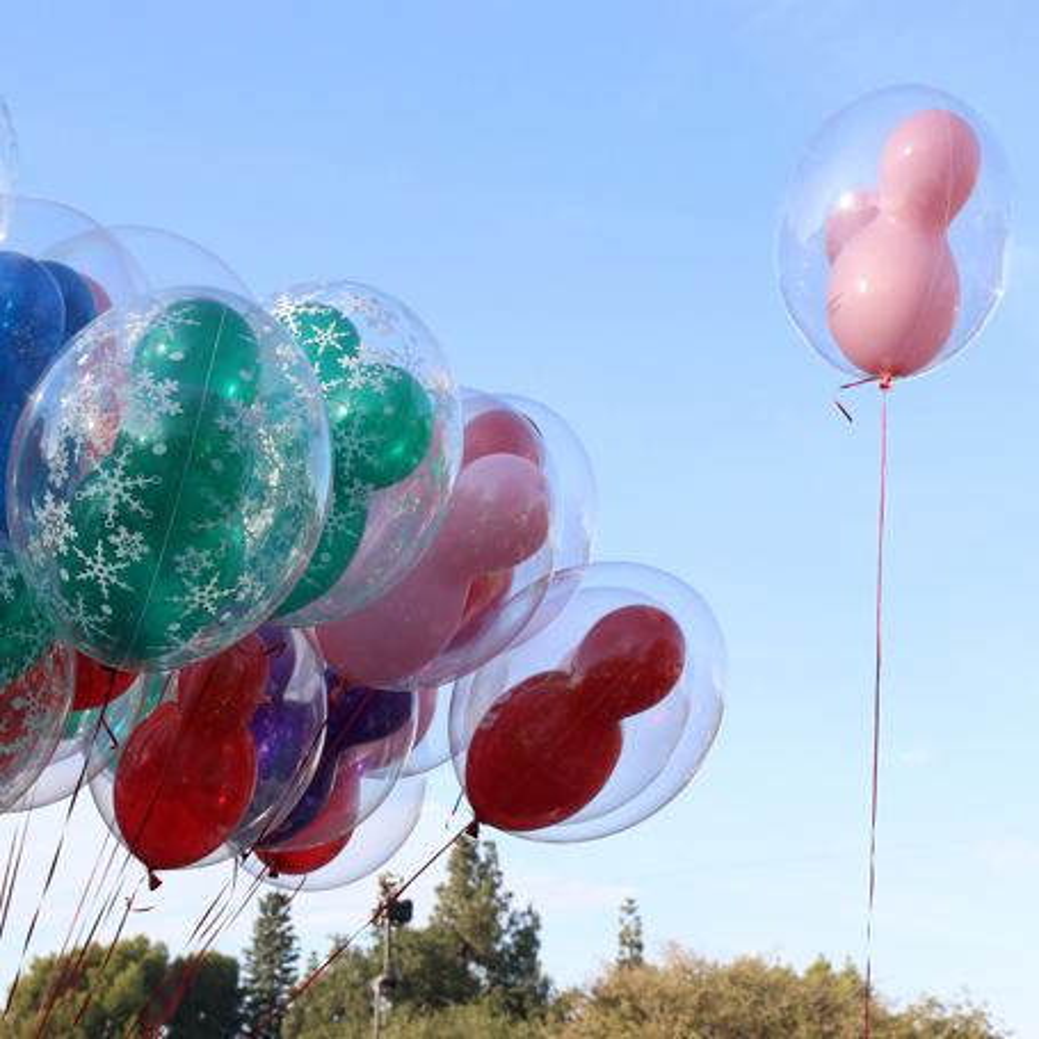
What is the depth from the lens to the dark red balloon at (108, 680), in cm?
381.2
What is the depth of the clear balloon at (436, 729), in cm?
511.3
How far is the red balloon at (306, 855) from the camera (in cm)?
498.0
